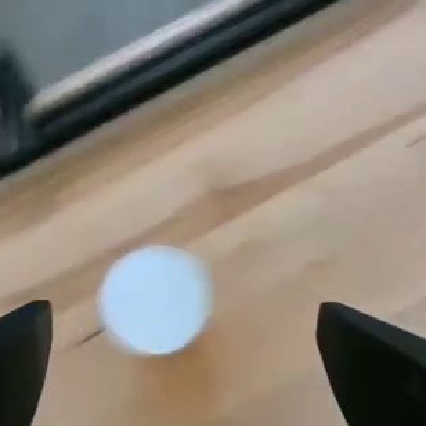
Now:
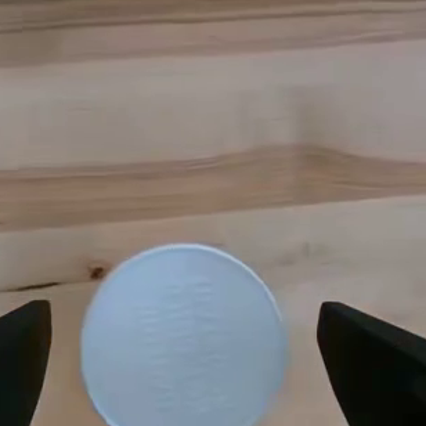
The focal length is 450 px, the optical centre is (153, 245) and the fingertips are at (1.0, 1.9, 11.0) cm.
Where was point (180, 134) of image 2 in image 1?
[140, 217]
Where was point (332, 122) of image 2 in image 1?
[231, 167]
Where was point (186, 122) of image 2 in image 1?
[141, 209]
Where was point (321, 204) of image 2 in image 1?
[239, 217]
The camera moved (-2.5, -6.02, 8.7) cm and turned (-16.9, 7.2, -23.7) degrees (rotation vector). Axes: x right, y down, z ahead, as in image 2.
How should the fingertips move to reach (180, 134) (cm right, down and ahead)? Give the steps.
Match in image 1: (140, 217)
Lens distortion: small
With the camera's turn undone = (140, 217) rotated by (16.9, -7.2, 23.7) degrees = (123, 65)
Disparity in y = 65 − 134 = -69 px
Pixels from centre = 65 − 245 = -180 px
Depth = (focal length × move down − pixels from centre × move ahead) ÷ disparity = (450 × (-6.02) − (-180) × 8.7) ÷ (-69) = (-2709 − (-1566)) ÷ (-69) = -1143 ÷ (-69) = 16.6 cm
Right of the camera = (x − centre x) × depth ÷ focal length = (180 − 153) × 16.6 ÷ 450 = 1.0 cm
Down from the camera = (y − centre y) × depth ÷ focal length = (134 − 245) × 16.6 ÷ 450 = -4.1 cm
From the fingertips = (right, down, depth) − fingertips = (1.0, -4.1, 16.6) − (1.0, 1.9, 11.0) = (0.0, -6.0, 5.6) cm
Between the fingers? no
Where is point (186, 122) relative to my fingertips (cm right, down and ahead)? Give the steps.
Match in image 1: (141, 209)
Lens distortion: small
With the camera's turn undone = (141, 209) rotated by (16.9, -7.2, 23.7) degrees = (128, 57)
Disparity in y = 57 − 122 = -65 px
Pixels from centre = 57 − 245 = -188 px
Depth = (focal length × move down − pixels from centre × move ahead) ÷ disparity = (450 × (-6.02) − (-188) × 8.7) ÷ (-65) = (-2709 − (-1635.6)) ÷ (-65) = -1073.4 ÷ (-65) = 16.5 cm
Right of the camera = (x − centre x) × depth ÷ focal length = (186 − 153) × 16.5 ÷ 450 = 1.2 cm
Down from the camera = (y − centre y) × depth ÷ focal length = (122 − 245) × 16.5 ÷ 450 = -4.5 cm
From the fingertips = (right, down, depth) − fingertips = (1.2, -4.5, 16.5) − (1.0, 1.9, 11.0) = (0.2, -6.4, 5.5) cm
Between the fingers? no
